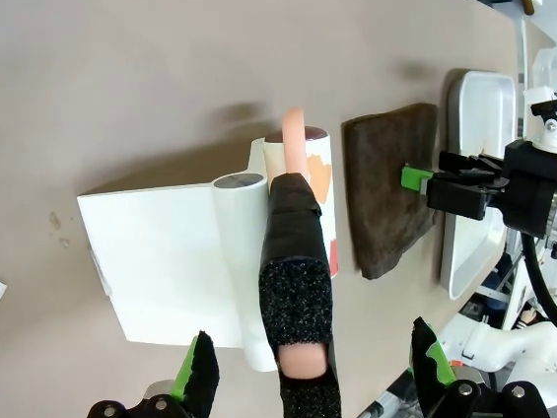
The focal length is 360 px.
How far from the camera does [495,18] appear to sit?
522mm

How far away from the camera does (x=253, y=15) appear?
0.744 feet

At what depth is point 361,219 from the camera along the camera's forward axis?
34.3 centimetres

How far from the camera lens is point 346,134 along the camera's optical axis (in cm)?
31.2

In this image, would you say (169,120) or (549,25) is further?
(549,25)

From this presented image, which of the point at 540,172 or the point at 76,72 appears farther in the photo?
the point at 540,172

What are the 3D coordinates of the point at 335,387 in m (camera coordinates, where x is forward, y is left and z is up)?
(0.110, -0.019, -0.061)

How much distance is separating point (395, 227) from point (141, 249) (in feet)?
0.934

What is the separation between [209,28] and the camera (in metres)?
0.210

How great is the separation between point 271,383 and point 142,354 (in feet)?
0.487

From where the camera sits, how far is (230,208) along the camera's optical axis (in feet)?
0.498

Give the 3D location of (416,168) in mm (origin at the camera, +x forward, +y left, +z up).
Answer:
(365, -148, 45)

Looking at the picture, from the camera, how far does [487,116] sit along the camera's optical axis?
0.541 metres

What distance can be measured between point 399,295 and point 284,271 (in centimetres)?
40.4

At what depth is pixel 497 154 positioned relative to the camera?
0.607 m

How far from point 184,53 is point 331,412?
207 millimetres

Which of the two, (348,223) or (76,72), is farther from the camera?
(348,223)
